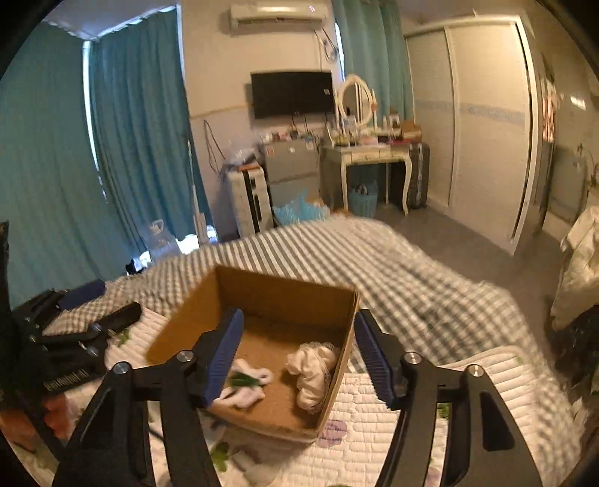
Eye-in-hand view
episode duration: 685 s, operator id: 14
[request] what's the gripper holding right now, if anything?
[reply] Nothing, jaws are open
[request] Guess how far the cardboard box seen at (339, 375) is from the lens. (in cm) No need to be exact.
[reply] around 20 centimetres
[request] If I'm looking through this camera, how far away is the spot at pixel (112, 353)? (in cm) No need to be exact.
[reply] around 30 centimetres
[request] Kindly provide the distance between the cardboard box seen at (339, 375) and the spot at pixel (351, 129). (in cm) No need to be exact.
[reply] around 213 centimetres
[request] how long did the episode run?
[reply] The episode ran for 685 s.
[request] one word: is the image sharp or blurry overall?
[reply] Blurry
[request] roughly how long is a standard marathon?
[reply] About 42.2 km
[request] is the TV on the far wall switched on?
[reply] No, screen is dark
